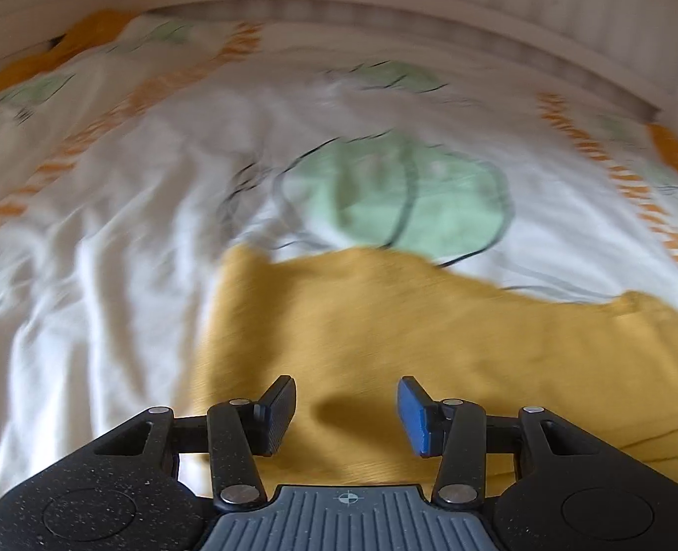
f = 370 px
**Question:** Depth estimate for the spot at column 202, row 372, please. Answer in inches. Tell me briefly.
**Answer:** Maybe 6.8 inches.

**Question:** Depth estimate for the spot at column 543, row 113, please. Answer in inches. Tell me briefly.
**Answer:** Maybe 29.4 inches.

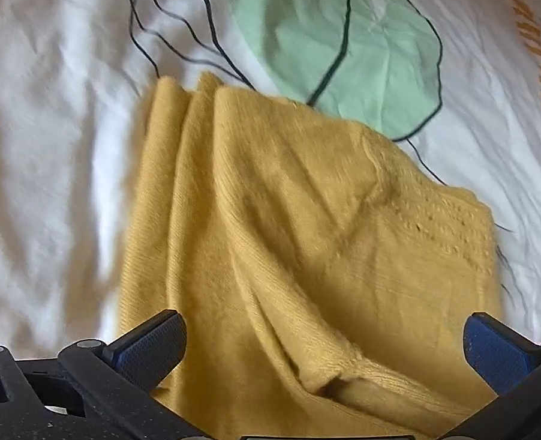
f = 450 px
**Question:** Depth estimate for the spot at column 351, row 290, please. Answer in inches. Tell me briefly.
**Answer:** Maybe 7.8 inches.

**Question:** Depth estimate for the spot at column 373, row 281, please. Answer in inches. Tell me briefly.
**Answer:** Maybe 8.1 inches.

